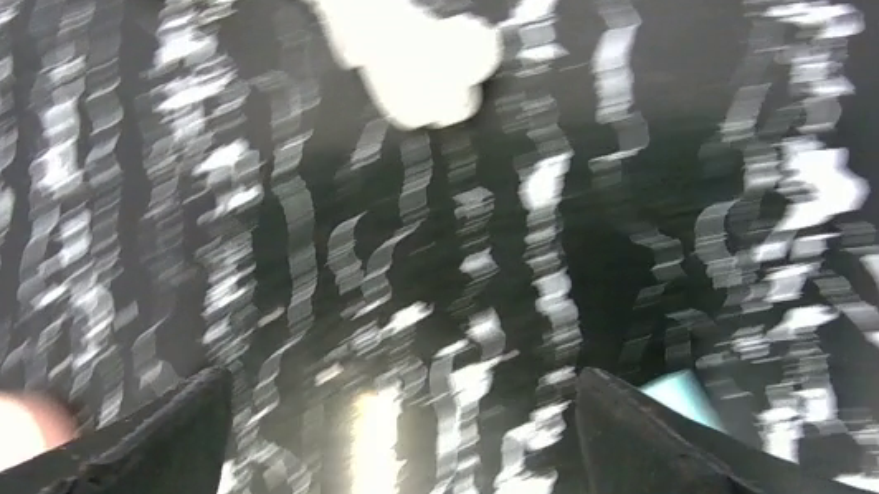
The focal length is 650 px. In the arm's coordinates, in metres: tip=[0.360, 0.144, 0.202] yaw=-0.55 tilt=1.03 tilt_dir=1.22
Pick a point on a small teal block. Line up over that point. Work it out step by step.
Small teal block: pixel (676, 392)
Spot straight below the gripper: (520, 383)
Error right in the picture ≈ 0.072 m
Error up in the picture ≈ -0.005 m
Picture right, in the arm's axes = (cos(yaw), sin(yaw)) = (cos(-0.55), sin(-0.55)) = (0.853, -0.523)
Picture up, in the arm's axes = (-sin(yaw), cos(yaw)) = (0.523, 0.853)
Move = error right × picture right + error up × picture up = 0.072 × (0.853, -0.523) + (-0.005) × (0.523, 0.853) = (0.059, -0.042) m
Target = tip + move = (0.360, 0.144) + (0.059, -0.042) = (0.419, 0.102) m
Distance to move = √(0.059² + (-0.042)²) = 0.072 m
Lined up before the move (within 0.02 m)? 0.072 ≥ 0.02, so no
